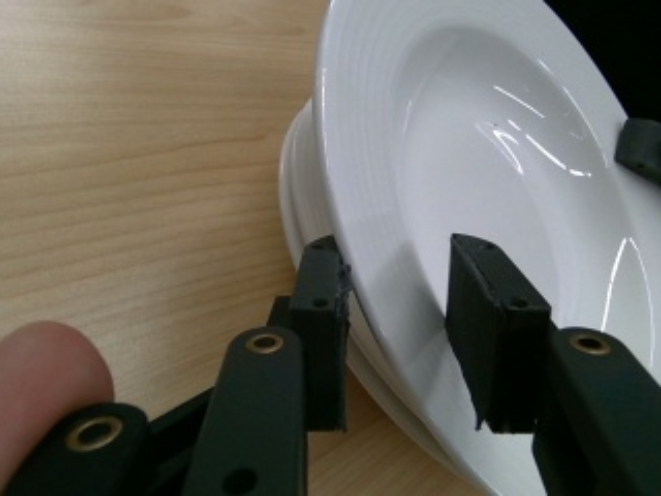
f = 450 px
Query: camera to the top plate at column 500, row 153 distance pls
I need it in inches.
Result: 7.7
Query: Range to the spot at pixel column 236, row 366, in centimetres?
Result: 6.4
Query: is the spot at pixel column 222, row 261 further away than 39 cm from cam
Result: no
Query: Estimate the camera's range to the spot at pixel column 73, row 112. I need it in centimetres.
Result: 17.6
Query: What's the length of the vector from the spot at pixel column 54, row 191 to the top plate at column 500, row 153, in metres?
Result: 0.176
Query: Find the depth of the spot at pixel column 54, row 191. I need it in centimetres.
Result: 15.5
